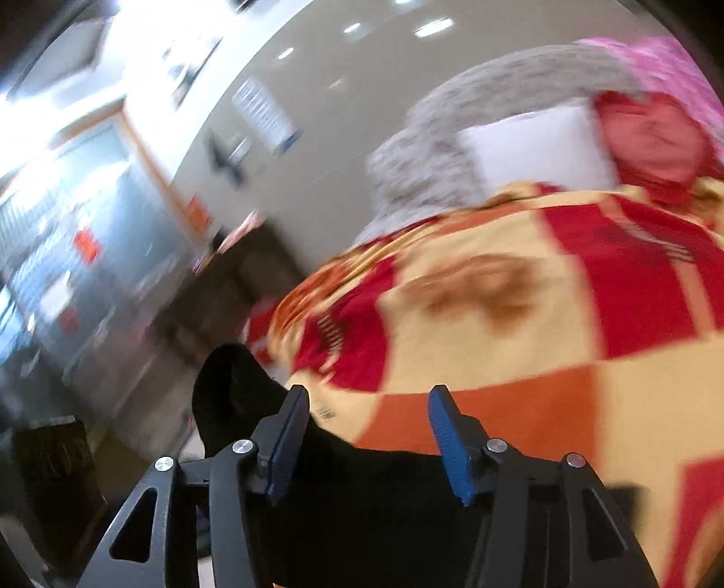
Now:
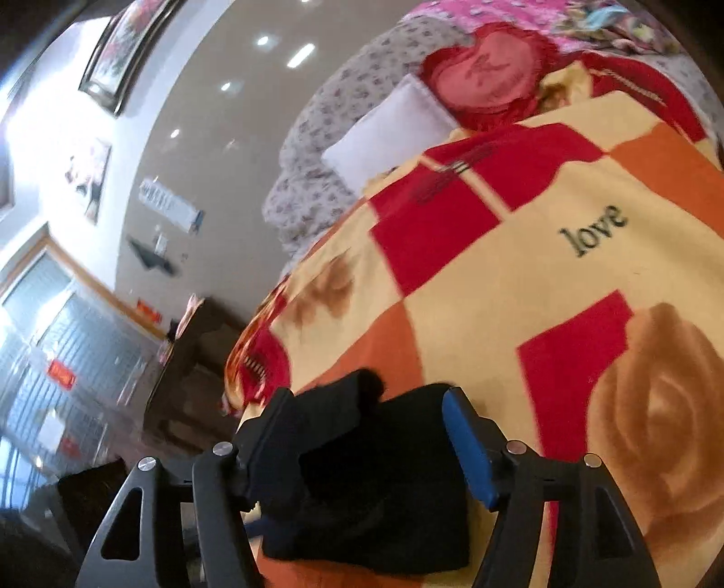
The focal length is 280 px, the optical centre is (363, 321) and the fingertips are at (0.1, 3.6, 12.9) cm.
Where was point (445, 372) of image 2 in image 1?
[638, 469]
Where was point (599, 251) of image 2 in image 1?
out of view
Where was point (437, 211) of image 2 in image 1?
[654, 286]
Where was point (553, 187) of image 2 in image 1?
out of view
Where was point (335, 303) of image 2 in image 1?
[497, 317]
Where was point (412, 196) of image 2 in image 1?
[615, 246]
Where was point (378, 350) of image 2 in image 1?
[559, 406]
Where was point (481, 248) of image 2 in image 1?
[686, 354]
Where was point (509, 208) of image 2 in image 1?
[715, 328]
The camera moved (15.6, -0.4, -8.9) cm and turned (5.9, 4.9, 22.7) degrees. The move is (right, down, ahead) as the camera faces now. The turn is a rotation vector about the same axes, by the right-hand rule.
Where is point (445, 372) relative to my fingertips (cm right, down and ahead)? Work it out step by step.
Match in image 1: (638, 469)
Lens distortion: too large to triangulate
Depth ≈ 22.2 cm
Right of the camera ≈ 6.7 cm
Down from the camera ≈ 4.3 cm
Offset = (right, down, depth) − fingertips = (6.7, 4.3, 22.2) − (0.1, 3.6, 12.9) = (6.6, 0.7, 9.3) cm
Between the fingers? no
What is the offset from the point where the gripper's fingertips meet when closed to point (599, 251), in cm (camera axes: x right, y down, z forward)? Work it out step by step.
Match in image 1: out of view, so can't triangulate
Depth ≈ 14.2 cm
Right of the camera ≈ 16.8 cm
Down from the camera ≈ -5.0 cm
Offset = (right, down, depth) − fingertips = (16.8, -5.0, 14.2) − (0.1, 3.6, 12.9) = (16.7, -8.6, 1.3) cm
Between the fingers? no
